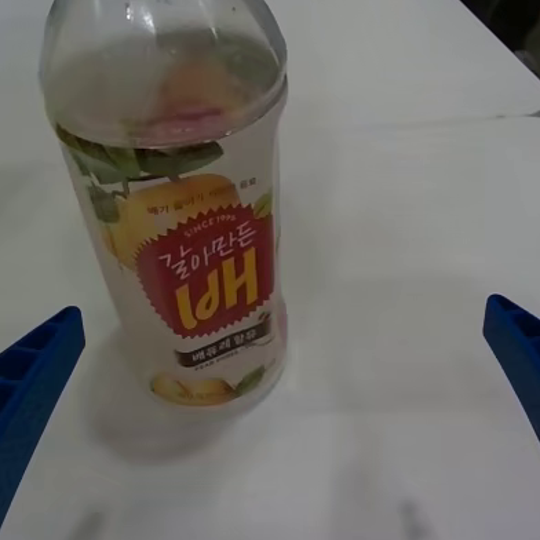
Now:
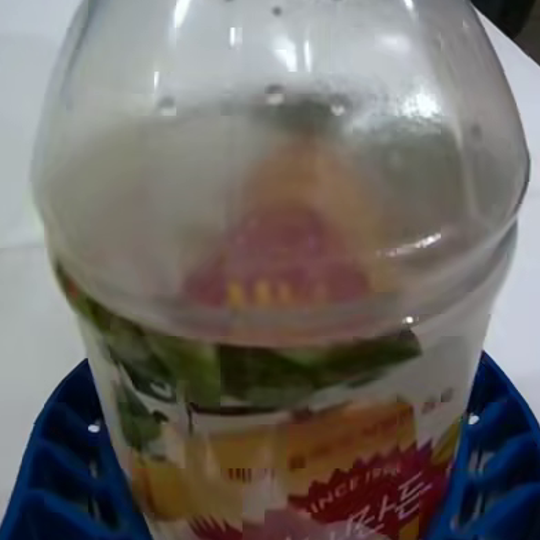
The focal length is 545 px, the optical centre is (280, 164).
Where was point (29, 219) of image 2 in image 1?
hidden
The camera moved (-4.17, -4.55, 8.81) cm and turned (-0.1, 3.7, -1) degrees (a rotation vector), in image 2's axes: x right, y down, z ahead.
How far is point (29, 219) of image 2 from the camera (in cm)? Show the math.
Same point in image 1: hidden, so can't triangulate
Depth by eye ≈ 27.1 cm
